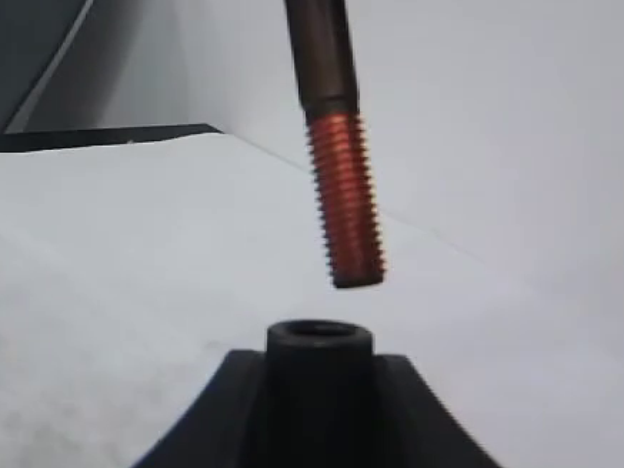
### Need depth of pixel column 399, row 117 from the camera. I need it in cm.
Around 71.9 cm

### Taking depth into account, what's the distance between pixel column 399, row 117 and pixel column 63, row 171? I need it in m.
Around 0.331 m

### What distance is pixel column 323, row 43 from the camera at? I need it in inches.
Around 4.0 in

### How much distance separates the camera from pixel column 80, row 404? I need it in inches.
Around 13.5 in

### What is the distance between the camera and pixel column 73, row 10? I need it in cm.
Around 83.6 cm

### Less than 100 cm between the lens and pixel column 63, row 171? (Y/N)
Y

